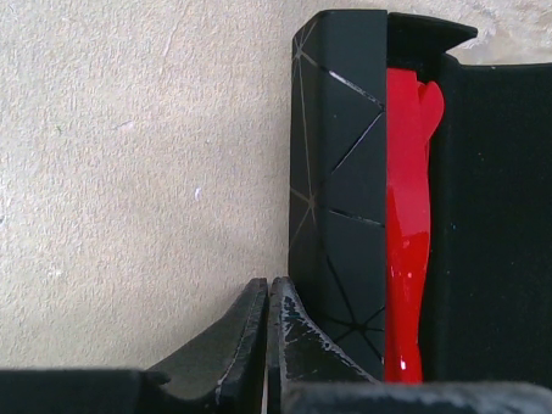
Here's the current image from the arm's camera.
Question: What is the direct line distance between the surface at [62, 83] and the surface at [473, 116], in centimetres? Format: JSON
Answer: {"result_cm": 13.3}

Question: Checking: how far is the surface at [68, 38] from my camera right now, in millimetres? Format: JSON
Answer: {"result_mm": 134}

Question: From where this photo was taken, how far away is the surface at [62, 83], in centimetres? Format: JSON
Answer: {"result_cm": 13.4}

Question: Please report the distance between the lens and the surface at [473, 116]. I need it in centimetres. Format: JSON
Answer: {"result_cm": 16.5}

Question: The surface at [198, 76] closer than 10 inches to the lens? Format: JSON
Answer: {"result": true}

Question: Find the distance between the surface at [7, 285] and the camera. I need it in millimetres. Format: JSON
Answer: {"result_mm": 130}

